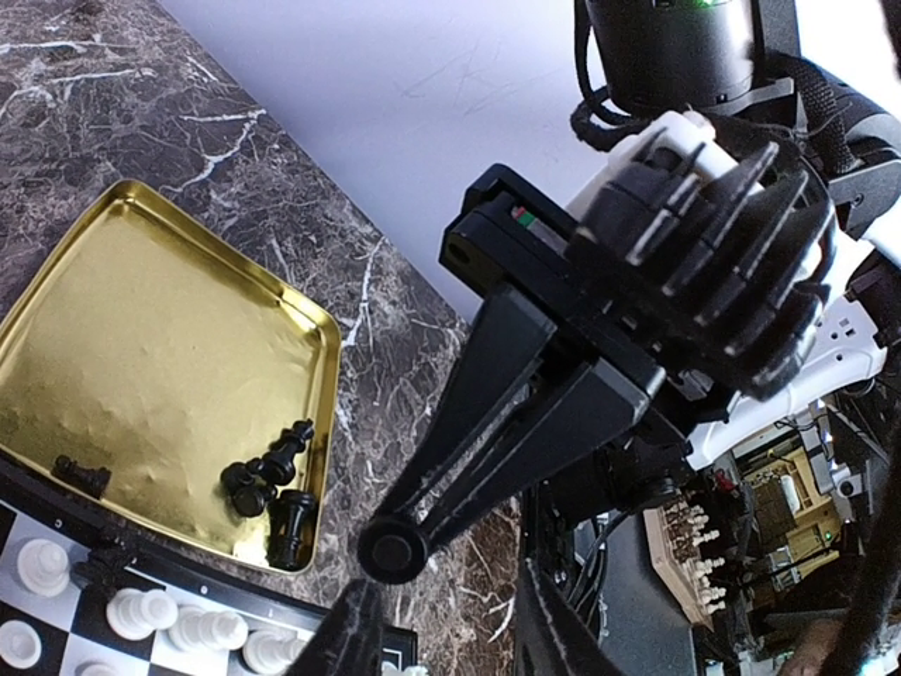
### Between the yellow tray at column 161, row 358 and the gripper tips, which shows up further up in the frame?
In the frame, the yellow tray at column 161, row 358 appears further up.

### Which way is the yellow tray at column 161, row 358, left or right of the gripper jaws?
From the hand's current position, the yellow tray at column 161, row 358 is to the left.

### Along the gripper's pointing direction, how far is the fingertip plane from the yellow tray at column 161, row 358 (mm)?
The fingertips would come level with the yellow tray at column 161, row 358 after a forward move of 128 mm.

